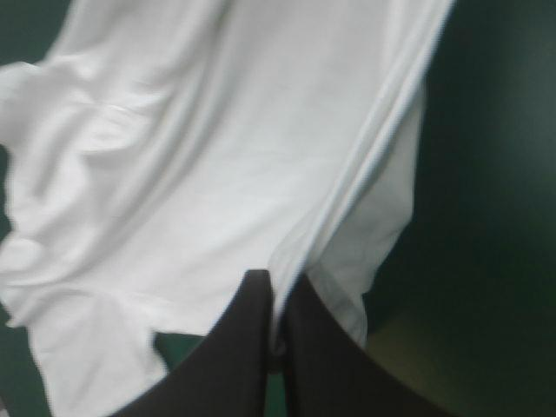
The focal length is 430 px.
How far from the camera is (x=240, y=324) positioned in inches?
3.40

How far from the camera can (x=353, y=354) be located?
2.99 inches

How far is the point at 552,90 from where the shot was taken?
201 millimetres

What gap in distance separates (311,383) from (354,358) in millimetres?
12

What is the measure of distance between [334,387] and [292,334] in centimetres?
2.1

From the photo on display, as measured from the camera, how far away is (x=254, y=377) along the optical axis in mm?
69

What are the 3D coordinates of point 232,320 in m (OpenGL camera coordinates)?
(-0.009, -0.027, -0.088)

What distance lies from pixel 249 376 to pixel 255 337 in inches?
0.52

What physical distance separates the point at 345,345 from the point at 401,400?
0.02 m

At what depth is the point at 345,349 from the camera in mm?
78

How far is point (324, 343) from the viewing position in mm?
79

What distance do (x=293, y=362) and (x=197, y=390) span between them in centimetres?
2.2

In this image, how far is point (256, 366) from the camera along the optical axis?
7.4 centimetres

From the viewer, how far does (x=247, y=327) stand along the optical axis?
0.09m

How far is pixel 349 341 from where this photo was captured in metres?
0.08

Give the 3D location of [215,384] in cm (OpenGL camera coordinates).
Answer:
(-0.9, -3.0, -6.6)

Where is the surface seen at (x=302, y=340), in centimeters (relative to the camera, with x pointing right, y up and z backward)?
(0.5, -2.9, -8.1)
